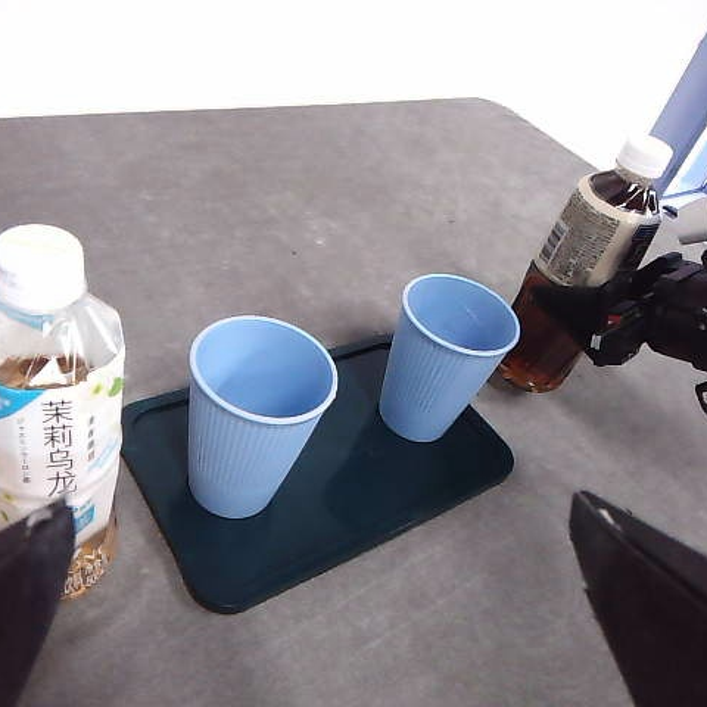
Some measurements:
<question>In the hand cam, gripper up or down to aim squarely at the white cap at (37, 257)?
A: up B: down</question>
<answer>A</answer>
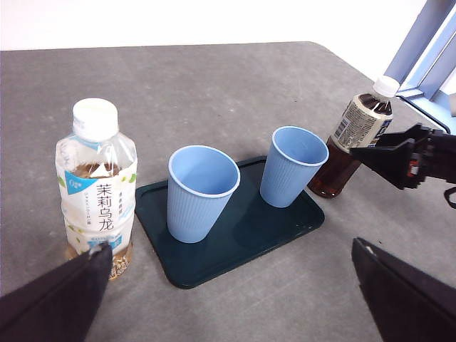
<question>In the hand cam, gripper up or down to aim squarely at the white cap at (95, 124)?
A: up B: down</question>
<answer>A</answer>
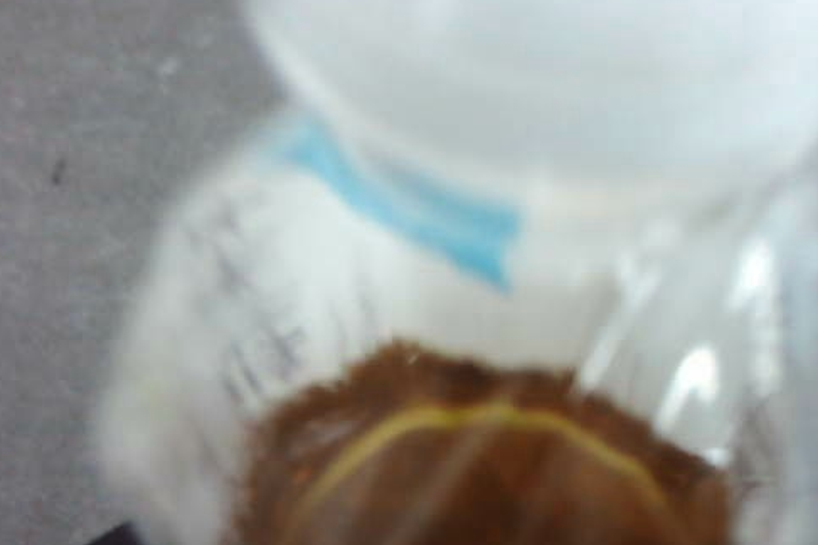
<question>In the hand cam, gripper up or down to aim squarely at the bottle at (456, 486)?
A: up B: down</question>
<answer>B</answer>
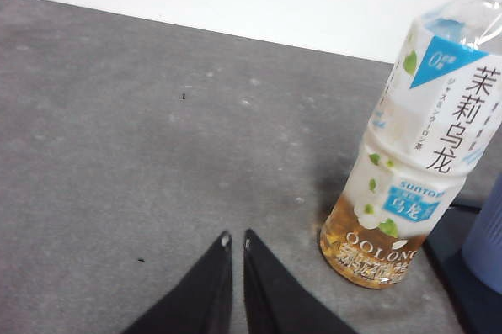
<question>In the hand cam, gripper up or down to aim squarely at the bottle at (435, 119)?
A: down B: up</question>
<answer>B</answer>
